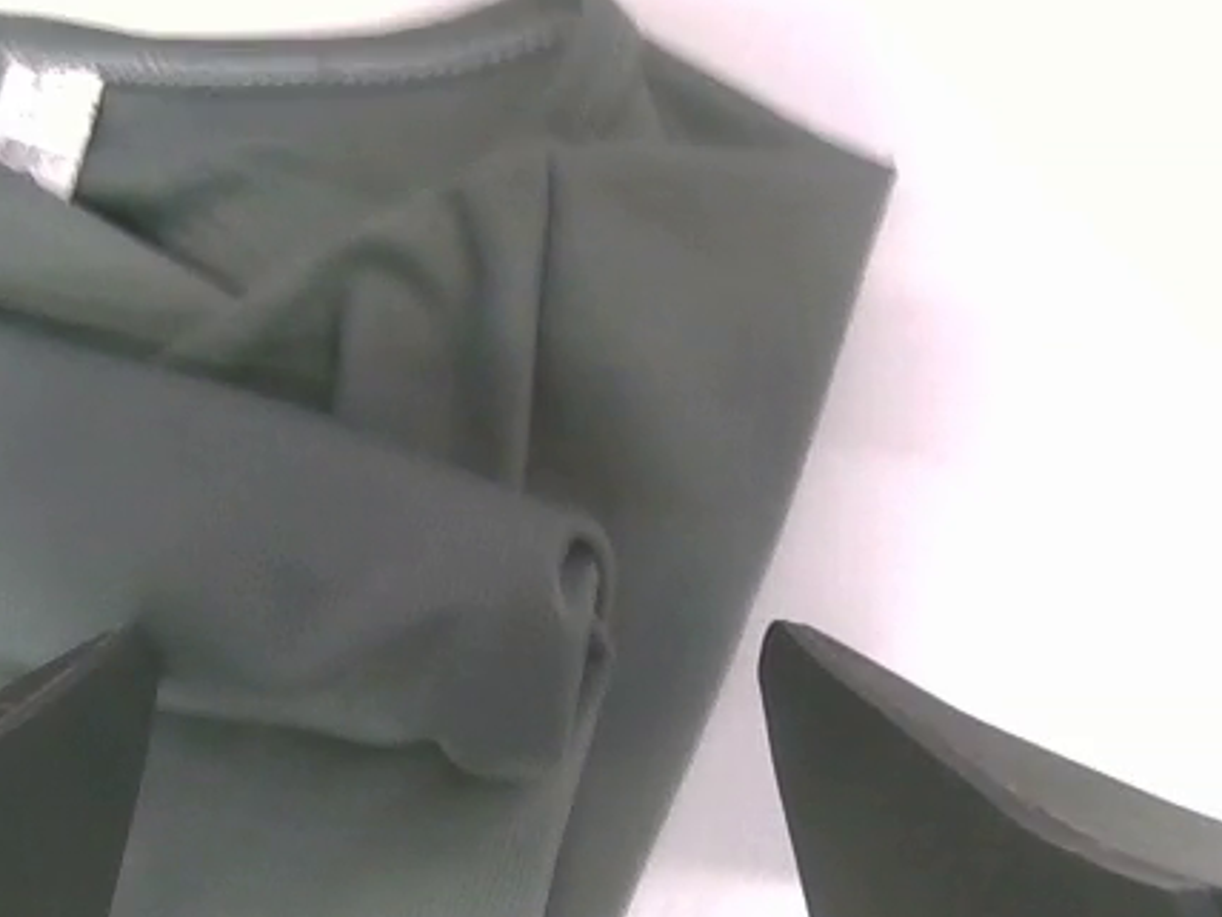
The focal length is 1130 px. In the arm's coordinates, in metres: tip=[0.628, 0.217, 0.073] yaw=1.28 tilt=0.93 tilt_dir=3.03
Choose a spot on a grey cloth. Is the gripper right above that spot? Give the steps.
Grey cloth: at (401, 375)
Going straight down, the gripper lands at: (466, 641)
Error right in the picture ~ -0.019 m
Error up in the picture ~ 0.041 m
Picture right, in the arm's axes = (cos(yaw), sin(yaw)) = (cos(1.28), sin(1.28)) = (0.287, 0.958)
Picture up, in the arm's axes = (-sin(yaw), cos(yaw)) = (-0.958, 0.287)
Move = error right * picture right + error up * picture up = -0.019 * (0.287, 0.958) + 0.041 * (-0.958, 0.287) = (-0.045, -0.006) m
New position = tip + move = (0.628, 0.217) + (-0.045, -0.006) = (0.583, 0.211) m
Distance to move = sqrt((-0.045)**2 + (-0.006)**2) = 0.045 m
Lined up (within 0.02 m)? 0.045 >= 0.02, so no
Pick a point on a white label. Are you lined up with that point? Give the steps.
White label: at (38, 118)
Going straight down, the gripper lands at: (466, 641)
Error right in the picture ~ -0.104 m
Error up in the picture ~ 0.100 m
Picture right, in the arm's axes = (cos(yaw), sin(yaw)) = (cos(1.28), sin(1.28)) = (0.287, 0.958)
Picture up, in the arm's axes = (-sin(yaw), cos(yaw)) = (-0.958, 0.287)
Move = error right * picture right + error up * picture up = -0.104 * (0.287, 0.958) + 0.100 * (-0.958, 0.287) = (-0.126, -0.071) m
New position = tip + move = (0.628, 0.217) + (-0.126, -0.071) = (0.502, 0.146) m
Distance to move = sqrt((-0.126)**2 + (-0.071)**2) = 0.145 m
Lined up (within 0.02 m)? 0.145 >= 0.02, so no
